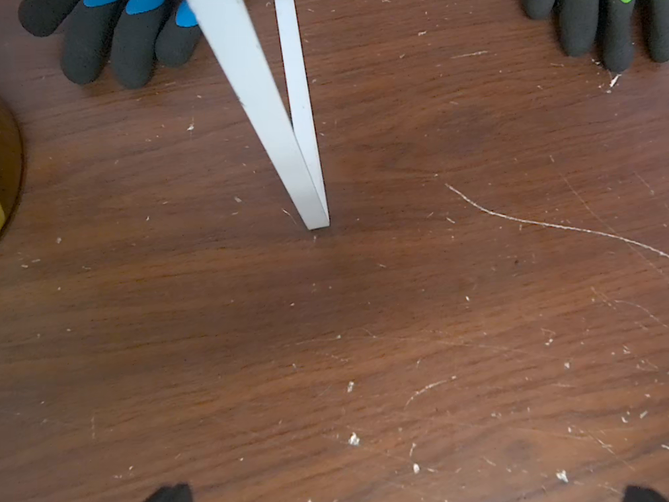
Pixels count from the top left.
**If the image were rotated 180 degrees, which side would the green glove be on, left or right?
(A) left
(B) right**
(A)

**Which side should I shove the green glove from, left or right, so it slides out of the frame across the closer side edge?
(A) left
(B) right**
(A)

